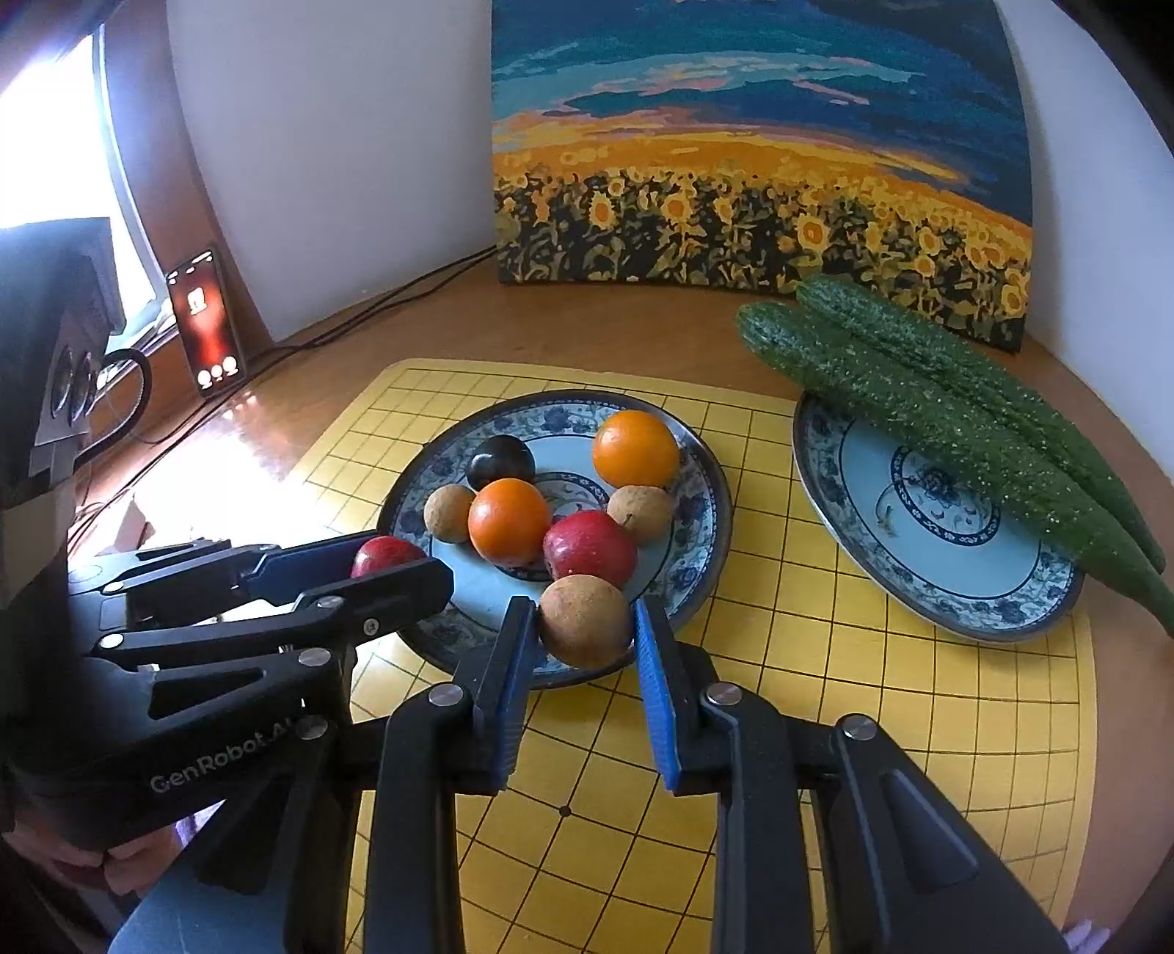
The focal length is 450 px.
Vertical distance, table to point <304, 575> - 0.052 meters.
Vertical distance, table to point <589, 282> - 0.000 meters.
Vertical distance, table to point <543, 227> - 0.052 meters.
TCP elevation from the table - 0.035 meters.
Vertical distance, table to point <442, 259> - 0.017 meters.
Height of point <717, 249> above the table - 0.034 meters.
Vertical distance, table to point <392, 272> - 0.019 meters.
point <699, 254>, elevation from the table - 0.029 meters.
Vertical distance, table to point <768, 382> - 0.000 meters.
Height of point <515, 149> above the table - 0.126 meters.
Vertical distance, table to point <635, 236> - 0.042 meters.
